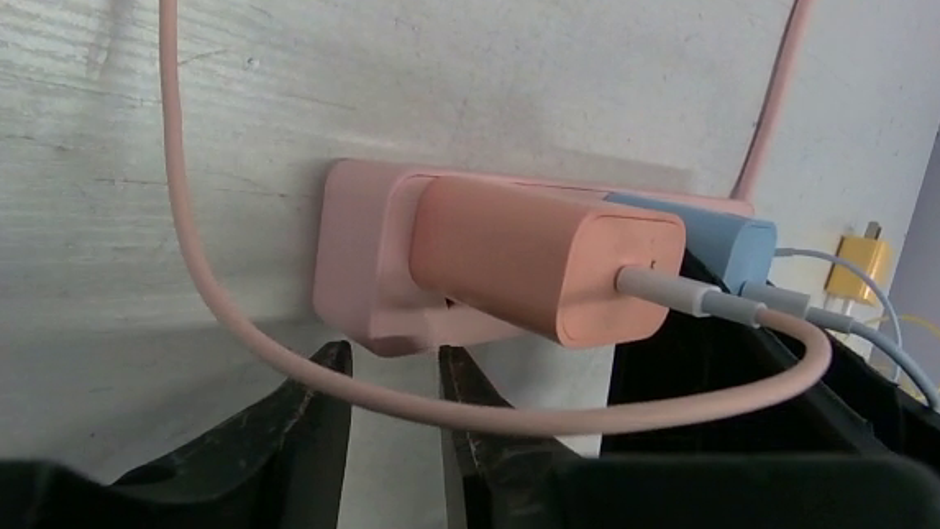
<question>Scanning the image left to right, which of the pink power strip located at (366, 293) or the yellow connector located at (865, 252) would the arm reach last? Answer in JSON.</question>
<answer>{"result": "the yellow connector"}</answer>
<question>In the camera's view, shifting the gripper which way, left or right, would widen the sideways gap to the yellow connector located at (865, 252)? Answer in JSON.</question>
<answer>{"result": "left"}</answer>
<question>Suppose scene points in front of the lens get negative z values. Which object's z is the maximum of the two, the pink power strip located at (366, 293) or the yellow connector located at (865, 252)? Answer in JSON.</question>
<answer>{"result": "the pink power strip"}</answer>
